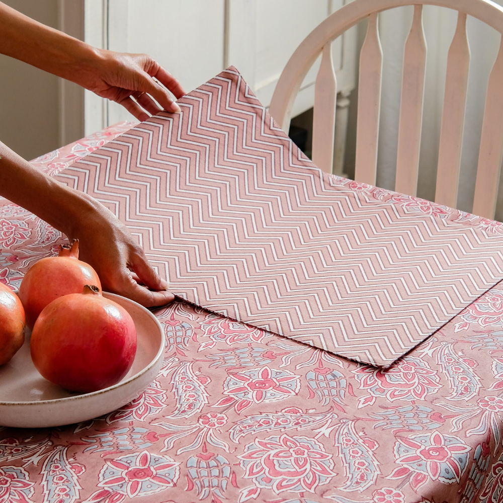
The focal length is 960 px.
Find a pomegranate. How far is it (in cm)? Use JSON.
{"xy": [84, 341], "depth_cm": 80.5}
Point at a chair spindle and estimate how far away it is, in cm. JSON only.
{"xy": [453, 116], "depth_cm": 146.5}
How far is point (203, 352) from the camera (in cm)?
95.2
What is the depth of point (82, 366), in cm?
80.8
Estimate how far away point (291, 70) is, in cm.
154.6
